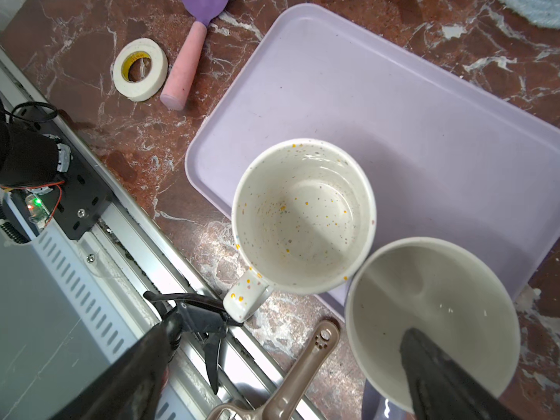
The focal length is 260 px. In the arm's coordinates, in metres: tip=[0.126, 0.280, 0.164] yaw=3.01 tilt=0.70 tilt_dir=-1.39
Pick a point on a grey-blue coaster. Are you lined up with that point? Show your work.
Grey-blue coaster: pixel (555, 3)
Where the gripper would land, going straight down: (319, 281)
Gap right in the picture ≈ 0.214 m
Gap up in the picture ≈ 0.227 m
Picture right, in the arm's axes = (cos(yaw), sin(yaw)) = (cos(3.01), sin(3.01)) = (-0.991, 0.131)
Picture up, in the arm's axes = (-sin(yaw), cos(yaw)) = (-0.131, -0.991)
Move = gap right * picture right + gap up * picture up = 0.214 * (-0.991, 0.131) + 0.227 * (-0.131, -0.991) = (-0.242, -0.197) m
New position = tip + move = (0.126, 0.280) + (-0.242, -0.197) = (-0.116, 0.083) m
Distance to move = sqrt((-0.242)^2 + (-0.197)^2) = 0.312 m
Lined up (within 0.02 m)? 0.312 >= 0.02, so no
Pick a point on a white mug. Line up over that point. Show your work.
White mug: pixel (304, 214)
Where the gripper would land, going straight down: (319, 281)
Gap right in the picture ≈ -0.012 m
Gap up in the picture ≈ 0.058 m
Picture right, in the arm's axes = (cos(yaw), sin(yaw)) = (cos(3.01), sin(3.01)) = (-0.991, 0.131)
Picture up, in the arm's axes = (-sin(yaw), cos(yaw)) = (-0.131, -0.991)
Move = gap right * picture right + gap up * picture up = -0.012 * (-0.991, 0.131) + 0.058 * (-0.131, -0.991) = (0.004, -0.059) m
New position = tip + move = (0.126, 0.280) + (0.004, -0.059) = (0.130, 0.221) m
Distance to move = sqrt(0.004^2 + (-0.059)^2) = 0.059 m
Lined up already (within 0.02 m)? 0.059 >= 0.02, so no
